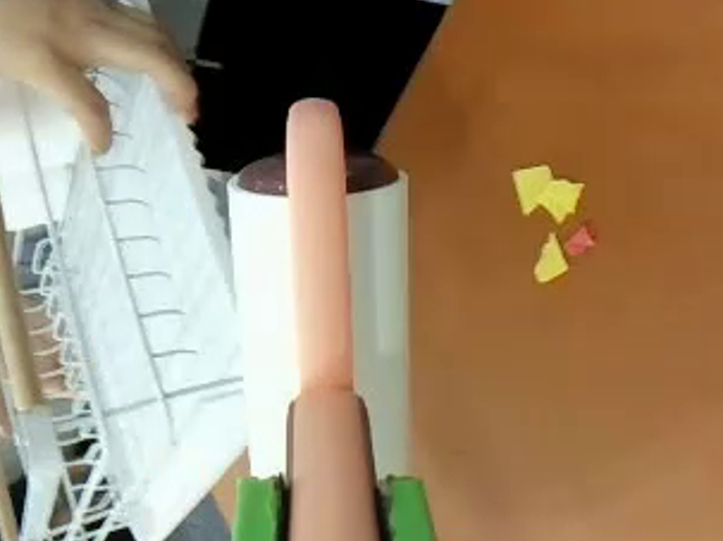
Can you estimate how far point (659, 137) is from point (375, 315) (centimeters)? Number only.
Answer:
31.9
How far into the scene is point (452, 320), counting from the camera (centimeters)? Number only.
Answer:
66.3
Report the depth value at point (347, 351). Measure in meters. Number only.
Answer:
0.184
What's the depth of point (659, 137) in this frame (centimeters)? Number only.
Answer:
46.6
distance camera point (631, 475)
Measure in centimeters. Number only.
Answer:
54.4
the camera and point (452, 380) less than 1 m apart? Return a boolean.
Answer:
true
